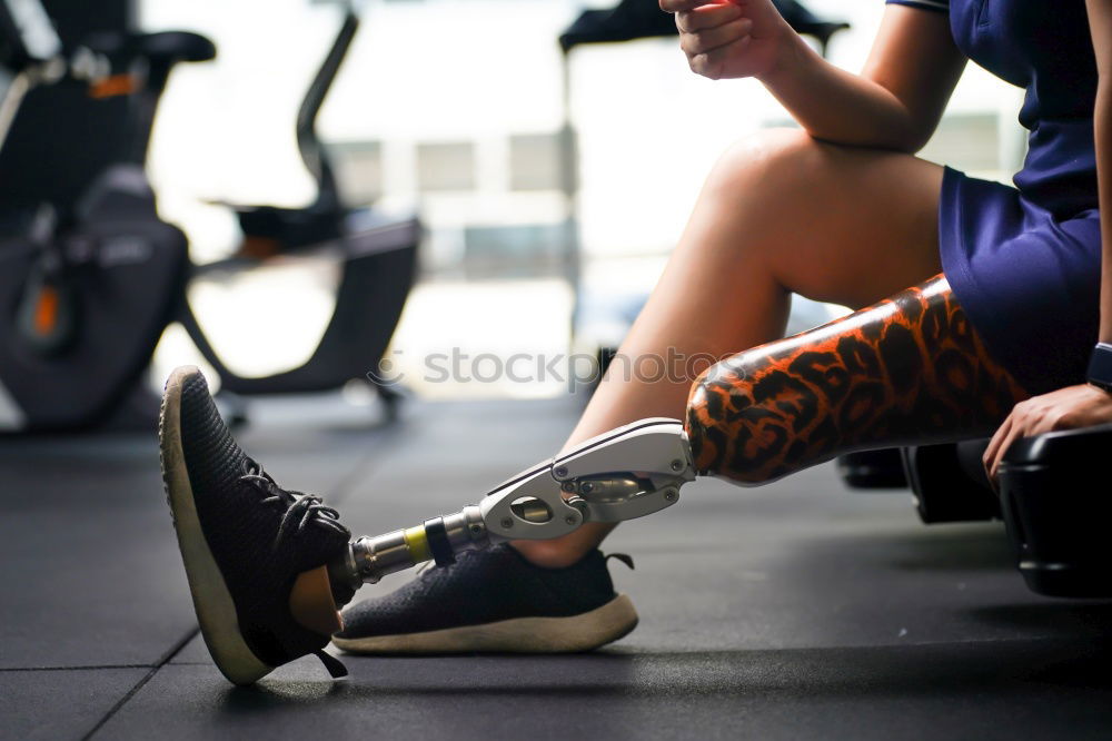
The z-distance from the camera to the black sneaker at <241, 539> is 4 feet.
